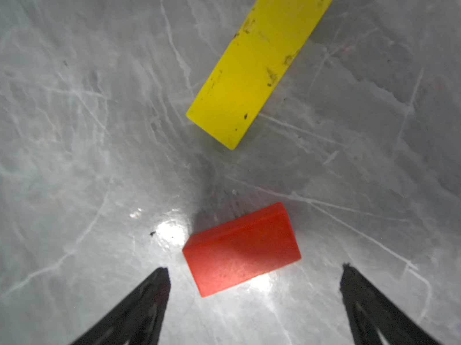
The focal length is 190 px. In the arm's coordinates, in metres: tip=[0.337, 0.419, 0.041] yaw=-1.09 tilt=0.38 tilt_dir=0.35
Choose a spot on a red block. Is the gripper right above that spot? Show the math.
Red block: pixel (241, 252)
Going straight down, the gripper lands at: (247, 267)
Error right in the picture ≈ -0.003 m
Error up in the picture ≈ 0.008 m
Picture right, in the arm's axes = (cos(yaw), sin(yaw)) = (cos(-1.09), sin(-1.09)) = (0.462, -0.887)
Picture up, in the arm's axes = (-sin(yaw), cos(yaw)) = (0.887, 0.462)
Move = error right * picture right + error up * picture up = -0.003 * (0.462, -0.887) + 0.008 * (0.887, 0.462) = (0.006, 0.006) m
Goal = tip + move = (0.337, 0.419) + (0.006, 0.006) = (0.343, 0.425) m
Distance to move = sqrt(0.006^2 + 0.006^2) = 0.008 m
Lined up (within 0.02 m)? 0.008 < 0.02, so yes
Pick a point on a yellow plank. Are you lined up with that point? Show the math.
Yellow plank: pixel (258, 68)
Going straight down, the gripper lands at: (247, 267)
Error right in the picture ≈ 0.004 m
Error up in the picture ≈ 0.096 m
Picture right, in the arm's axes = (cos(yaw), sin(yaw)) = (cos(-1.09), sin(-1.09)) = (0.462, -0.887)
Picture up, in the arm's axes = (-sin(yaw), cos(yaw)) = (0.887, 0.462)
Move = error right * picture right + error up * picture up = 0.004 * (0.462, -0.887) + 0.096 * (0.887, 0.462) = (0.087, 0.041) m
Goal = tip + move = (0.337, 0.419) + (0.087, 0.041) = (0.424, 0.460) m
Distance to move = sqrt(0.087^2 + 0.041^2) = 0.096 m
Lined up (within 0.02 m)? 0.096 >= 0.02, so no
